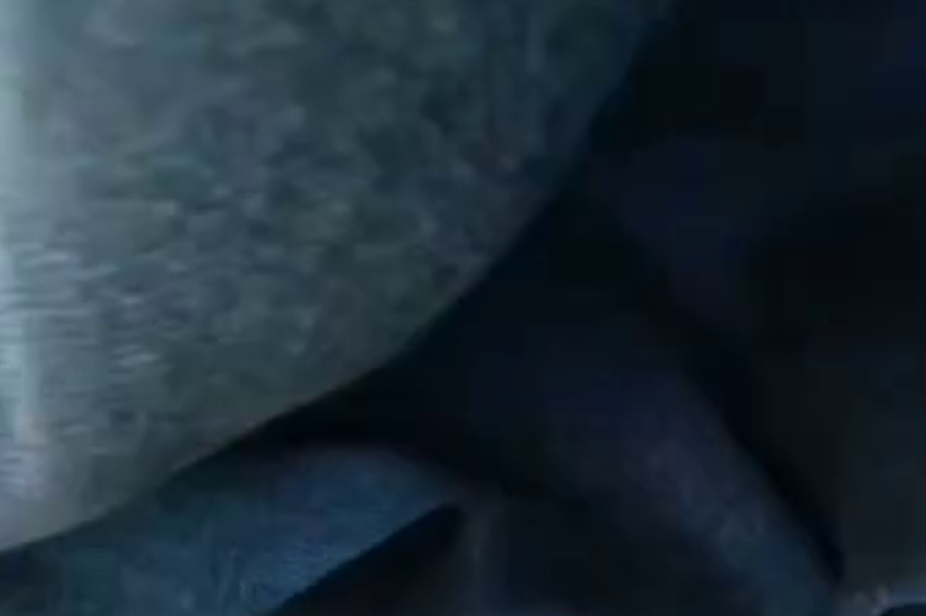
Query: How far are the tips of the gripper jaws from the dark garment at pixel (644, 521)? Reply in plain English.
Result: Straight-line range from the fingertips to the dark garment at pixel (644, 521): 0.3 in.
